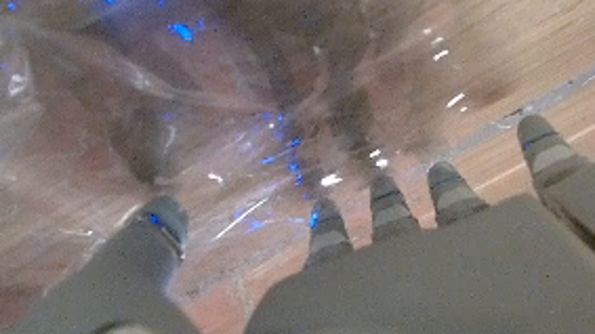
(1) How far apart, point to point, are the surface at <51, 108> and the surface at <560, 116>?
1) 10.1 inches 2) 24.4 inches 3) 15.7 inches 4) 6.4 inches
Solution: 1
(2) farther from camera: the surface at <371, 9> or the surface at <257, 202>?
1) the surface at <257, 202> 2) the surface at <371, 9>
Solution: 1
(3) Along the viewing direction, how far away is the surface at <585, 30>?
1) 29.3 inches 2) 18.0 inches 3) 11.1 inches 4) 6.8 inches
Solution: 4
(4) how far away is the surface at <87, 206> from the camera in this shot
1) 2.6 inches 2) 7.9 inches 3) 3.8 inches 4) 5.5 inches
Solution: 4
